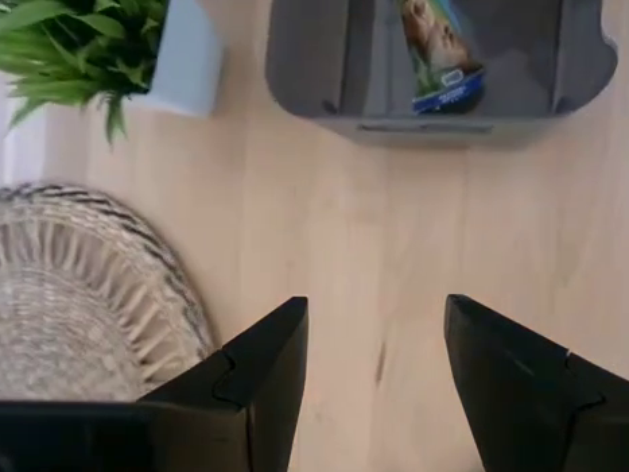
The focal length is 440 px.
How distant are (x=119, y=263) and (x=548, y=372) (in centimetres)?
31.5

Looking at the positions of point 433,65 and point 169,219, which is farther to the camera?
point 169,219

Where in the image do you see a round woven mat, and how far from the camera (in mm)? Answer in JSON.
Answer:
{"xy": [23, 296], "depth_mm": 352}

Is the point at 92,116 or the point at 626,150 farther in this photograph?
the point at 92,116

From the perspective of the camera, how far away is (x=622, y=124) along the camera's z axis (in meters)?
0.22

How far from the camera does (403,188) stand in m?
0.26

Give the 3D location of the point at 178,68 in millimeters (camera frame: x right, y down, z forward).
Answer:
(-79, -98, 256)

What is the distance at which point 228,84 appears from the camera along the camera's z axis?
1.000 feet

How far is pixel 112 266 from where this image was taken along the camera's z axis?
32.6 centimetres

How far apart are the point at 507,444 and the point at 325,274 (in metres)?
0.20

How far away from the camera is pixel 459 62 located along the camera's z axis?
232 mm

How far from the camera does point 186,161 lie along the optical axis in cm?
31.4

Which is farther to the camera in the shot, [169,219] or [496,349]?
[169,219]

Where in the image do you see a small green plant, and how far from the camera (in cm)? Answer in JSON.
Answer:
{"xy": [65, 46], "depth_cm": 19.9}

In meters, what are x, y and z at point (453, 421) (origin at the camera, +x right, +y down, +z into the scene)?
(0.079, 0.105, 0.243)

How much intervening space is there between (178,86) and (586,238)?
0.24 meters

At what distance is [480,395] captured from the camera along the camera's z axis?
0.271 ft

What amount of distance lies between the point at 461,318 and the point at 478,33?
0.21 metres

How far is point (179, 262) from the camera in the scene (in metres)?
0.31

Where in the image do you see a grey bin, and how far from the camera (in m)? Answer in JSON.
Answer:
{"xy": [309, 74], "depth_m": 0.228}
